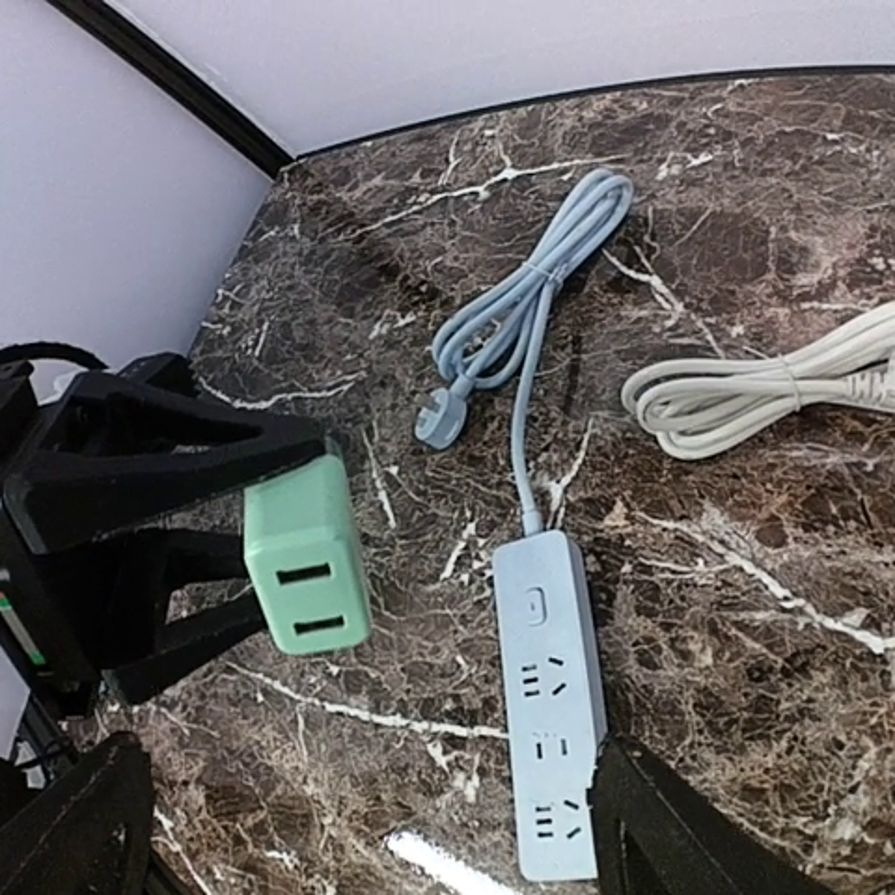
Which fits the blank to make this true, farther from or closer to: 'the green plug is ___ the camera than the white power strip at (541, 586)'?

closer to

If a laser pointer held at the green plug put its dot on the white power strip, in which direction across the image was it shining, left or right?

right

If the white power strip had been mistakenly moved to exactly where the green plug is, which way would it need to go back in the image, left or right?

right

Subtracting the camera distance of the white power strip from that of the green plug, is the result negative or positive?

negative

